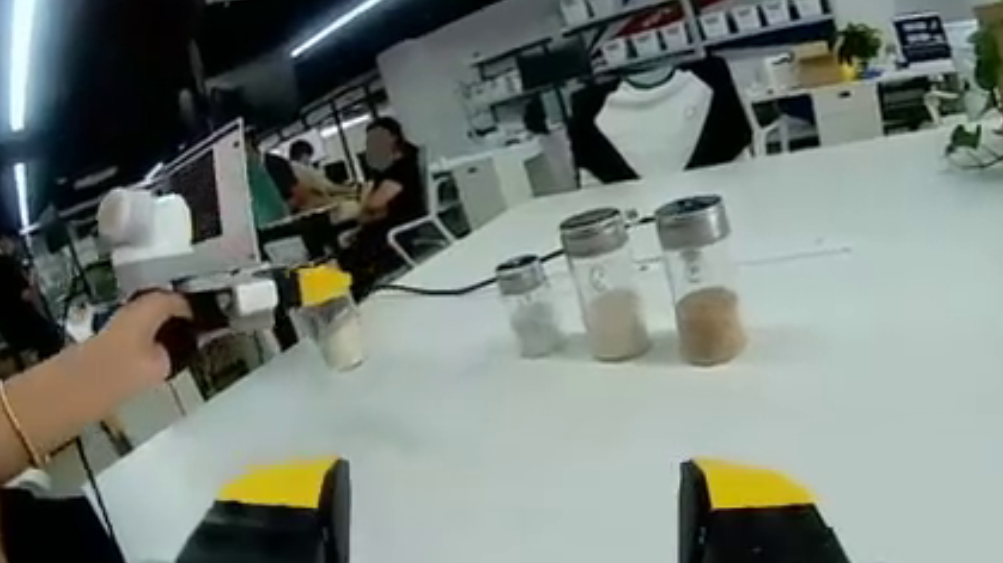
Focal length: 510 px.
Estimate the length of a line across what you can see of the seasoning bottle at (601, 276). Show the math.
Real size ~ 12.8 cm
Endpoints: (589, 213), (619, 361)
Apparent size = sqrt((619 - 589)**2 + (361 - 213)**2) = 151 px
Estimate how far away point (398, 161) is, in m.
2.341
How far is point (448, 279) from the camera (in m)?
0.832
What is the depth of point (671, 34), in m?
4.661
